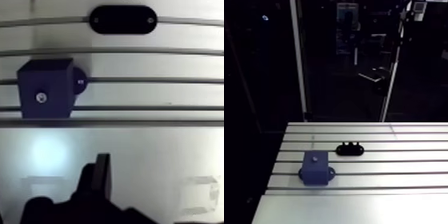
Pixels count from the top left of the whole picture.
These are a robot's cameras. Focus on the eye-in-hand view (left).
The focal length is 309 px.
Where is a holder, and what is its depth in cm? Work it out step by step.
Position in the image: (123, 19)
Edge pixels: (86, 20), (158, 20)
Size in the image = 158 - 86 = 72 px
True size ~ 11.0 cm
Distance = focal length * true size / size in the image = 309 * 11.0 / 72 = 47.2 cm
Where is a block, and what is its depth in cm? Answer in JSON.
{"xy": [46, 89], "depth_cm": 43.2}
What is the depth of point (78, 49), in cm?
48.3
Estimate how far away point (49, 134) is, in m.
0.530
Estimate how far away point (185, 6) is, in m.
0.454
